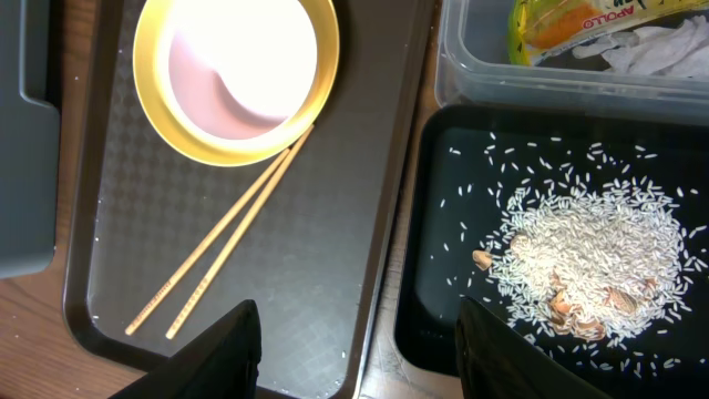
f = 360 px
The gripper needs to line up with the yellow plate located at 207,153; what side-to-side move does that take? The lateral shift required before the jaws line up with the yellow plate is 12.4 cm to the left.
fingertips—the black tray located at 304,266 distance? The black tray located at 304,266 is located 22.0 cm from the end effector's fingertips.
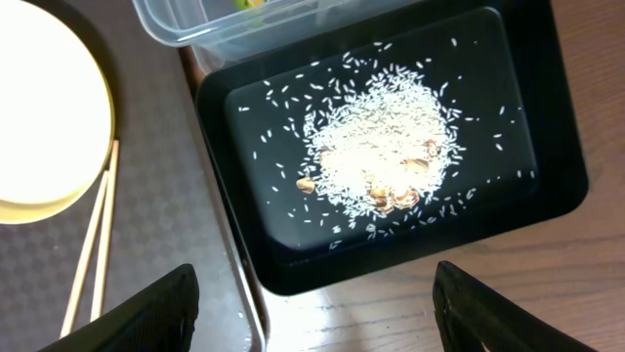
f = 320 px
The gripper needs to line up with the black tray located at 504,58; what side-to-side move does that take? The lateral shift required before the jaws line up with the black tray is 16.6 cm to the right.
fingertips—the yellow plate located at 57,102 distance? The yellow plate is located 30.1 cm from the end effector's fingertips.
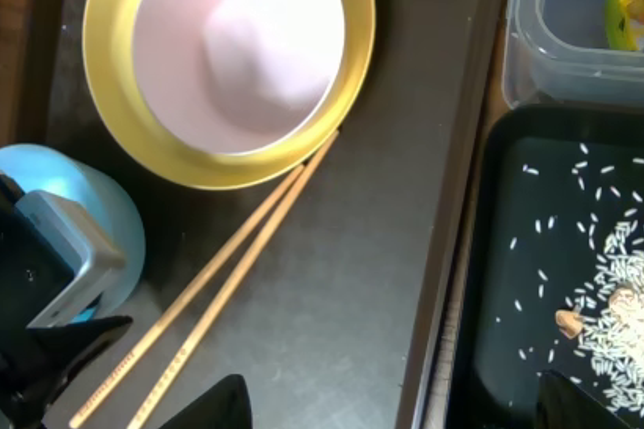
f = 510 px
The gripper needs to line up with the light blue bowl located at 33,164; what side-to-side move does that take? The lateral shift required before the jaws line up with the light blue bowl located at 33,164 is 20.4 cm to the left.
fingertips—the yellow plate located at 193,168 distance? The yellow plate is located 25.4 cm from the end effector's fingertips.
